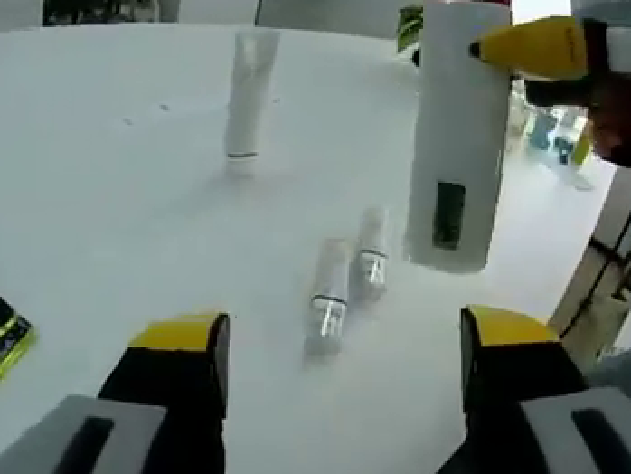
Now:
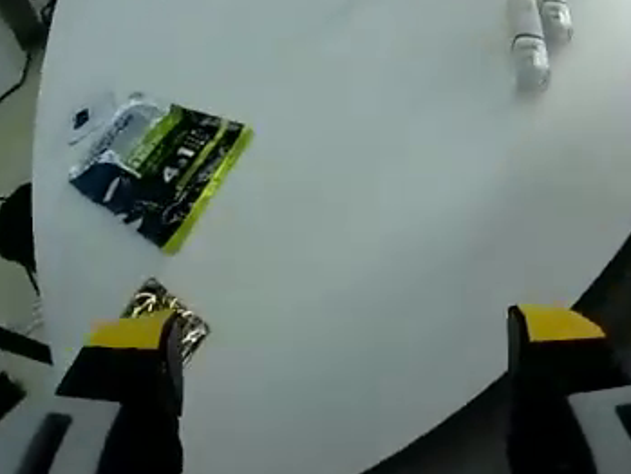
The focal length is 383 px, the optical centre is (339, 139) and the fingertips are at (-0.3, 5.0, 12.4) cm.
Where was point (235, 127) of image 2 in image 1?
[23, 324]
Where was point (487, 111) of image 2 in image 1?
[273, 370]
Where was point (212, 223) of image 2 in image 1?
out of view
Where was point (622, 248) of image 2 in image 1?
out of view
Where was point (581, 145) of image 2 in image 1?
[363, 418]
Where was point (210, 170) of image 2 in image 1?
out of view
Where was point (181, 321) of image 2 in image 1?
out of view
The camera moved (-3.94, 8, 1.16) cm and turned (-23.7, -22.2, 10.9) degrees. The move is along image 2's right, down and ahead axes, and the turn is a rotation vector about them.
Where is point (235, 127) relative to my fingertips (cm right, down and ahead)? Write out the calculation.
In image 1: (23, 324)
Lens distortion: too large to triangulate
Depth by eye: about 29.7 cm
Right of the camera: about -8.2 cm
Down from the camera: about -1.0 cm
Offset = (right, down, depth) - fingertips = (-8.2, -1.0, 29.7) - (-0.3, 5.0, 12.4) = (-7.9, -6.0, 17.3) cm
Between the fingers? no
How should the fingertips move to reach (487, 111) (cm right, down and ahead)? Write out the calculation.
In image 1: (273, 370)
Lens distortion: too large to triangulate
Depth by eye: about 27.9 cm
Right of the camera: about 11.4 cm
Down from the camera: about -2.2 cm
Offset = (right, down, depth) - fingertips = (11.4, -2.2, 27.9) - (-0.3, 5.0, 12.4) = (11.7, -7.2, 15.5) cm
Between the fingers? no
